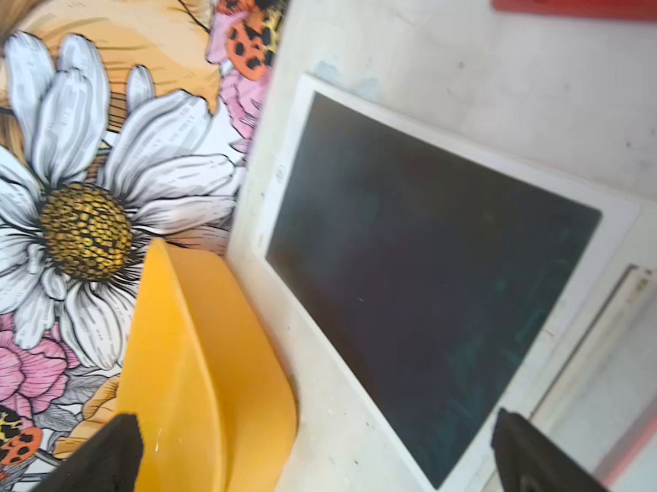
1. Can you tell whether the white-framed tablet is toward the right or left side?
Right.
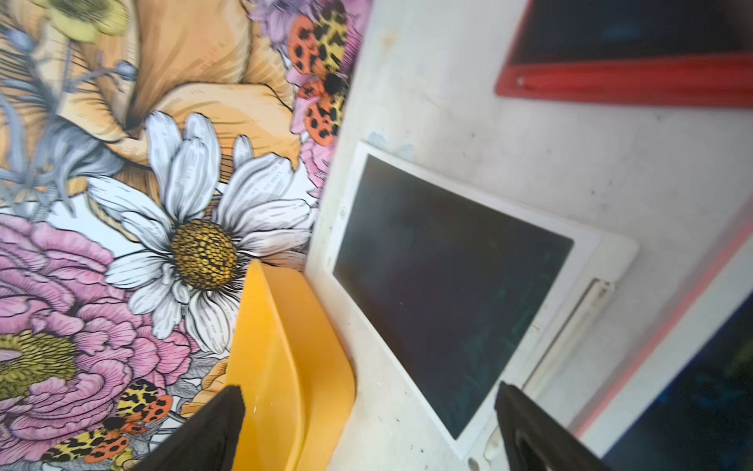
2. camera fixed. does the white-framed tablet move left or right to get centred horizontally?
Left.
